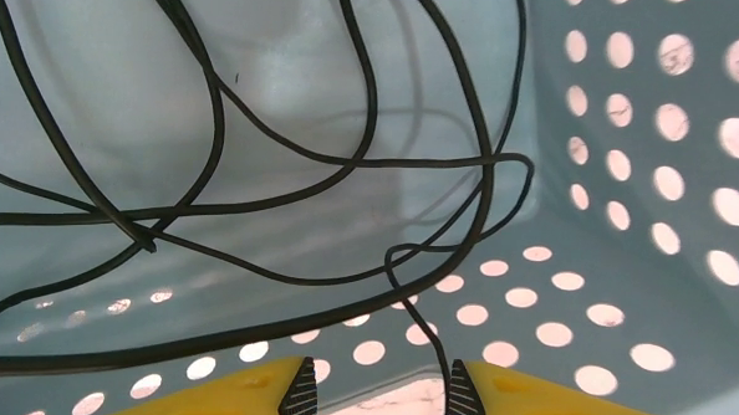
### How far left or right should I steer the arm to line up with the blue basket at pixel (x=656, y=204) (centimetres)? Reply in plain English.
With respect to the gripper tips, the lateral displacement of the blue basket at pixel (x=656, y=204) is 6.6 cm right.

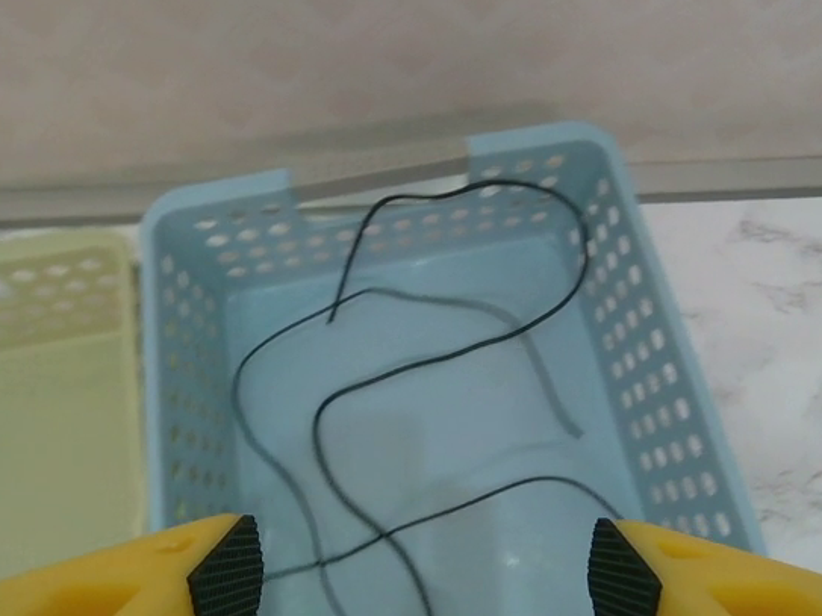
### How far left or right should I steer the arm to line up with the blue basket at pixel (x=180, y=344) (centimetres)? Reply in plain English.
With respect to the gripper tips, the lateral displacement of the blue basket at pixel (x=180, y=344) is 10.6 cm left.

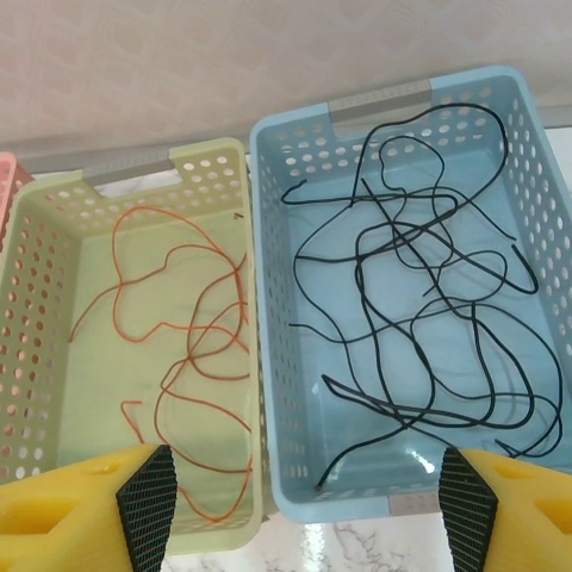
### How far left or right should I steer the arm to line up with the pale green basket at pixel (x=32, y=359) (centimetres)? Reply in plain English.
With respect to the gripper tips, the lateral displacement of the pale green basket at pixel (x=32, y=359) is 23.1 cm left.

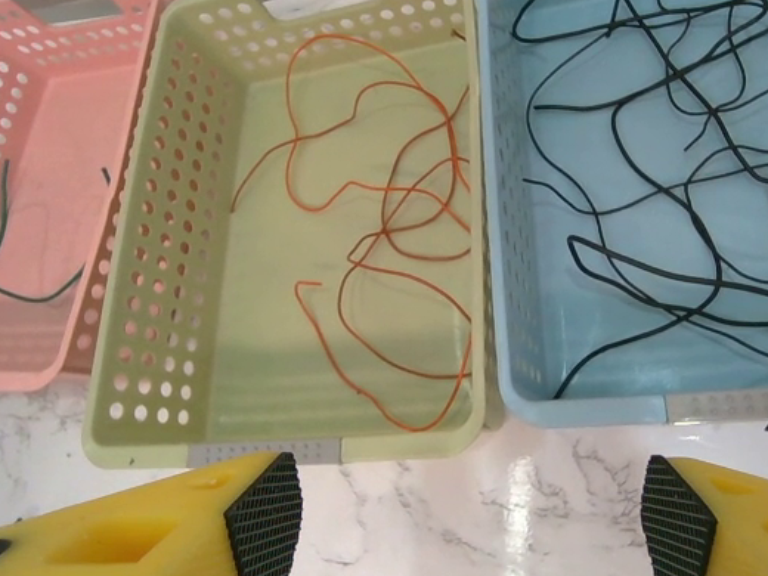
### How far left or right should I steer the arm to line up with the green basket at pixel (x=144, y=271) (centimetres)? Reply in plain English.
With respect to the gripper tips, the lateral displacement of the green basket at pixel (x=144, y=271) is 19.1 cm left.

